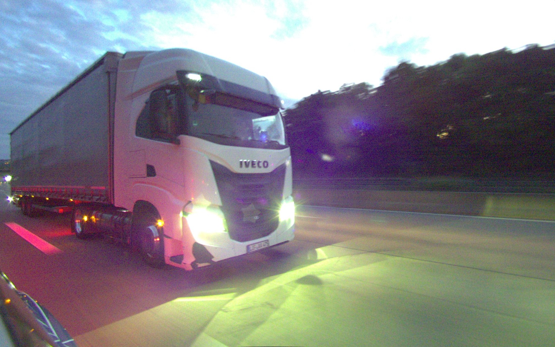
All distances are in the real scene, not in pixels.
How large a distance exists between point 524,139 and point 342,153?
20.1m

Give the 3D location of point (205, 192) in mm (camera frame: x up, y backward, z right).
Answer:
(-445, -6587, -1556)

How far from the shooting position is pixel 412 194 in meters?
12.3

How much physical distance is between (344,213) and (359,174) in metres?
30.9

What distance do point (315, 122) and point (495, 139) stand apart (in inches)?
816

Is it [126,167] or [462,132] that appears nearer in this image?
[126,167]

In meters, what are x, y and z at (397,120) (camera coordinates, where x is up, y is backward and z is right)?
(6.08, -34.49, 14.91)

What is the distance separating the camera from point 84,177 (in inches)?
267

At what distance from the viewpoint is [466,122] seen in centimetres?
3043

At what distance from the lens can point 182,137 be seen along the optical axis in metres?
6.60

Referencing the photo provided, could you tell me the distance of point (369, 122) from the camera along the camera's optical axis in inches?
1553

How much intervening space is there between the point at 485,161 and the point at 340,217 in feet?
98.2

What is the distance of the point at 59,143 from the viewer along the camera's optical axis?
27.5 ft

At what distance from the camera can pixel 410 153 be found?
3591 cm

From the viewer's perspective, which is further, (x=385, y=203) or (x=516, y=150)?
(x=516, y=150)

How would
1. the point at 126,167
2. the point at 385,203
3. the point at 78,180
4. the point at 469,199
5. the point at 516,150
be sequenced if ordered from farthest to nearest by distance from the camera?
the point at 516,150, the point at 385,203, the point at 469,199, the point at 78,180, the point at 126,167

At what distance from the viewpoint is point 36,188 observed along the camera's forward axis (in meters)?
10.2

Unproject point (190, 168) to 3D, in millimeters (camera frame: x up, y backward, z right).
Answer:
(84, -6305, -1815)

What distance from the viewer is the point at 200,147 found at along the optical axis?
6570 mm

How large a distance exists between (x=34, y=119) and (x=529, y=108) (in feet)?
121

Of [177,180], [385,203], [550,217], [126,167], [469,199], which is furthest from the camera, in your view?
[385,203]

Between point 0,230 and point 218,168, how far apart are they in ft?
24.3
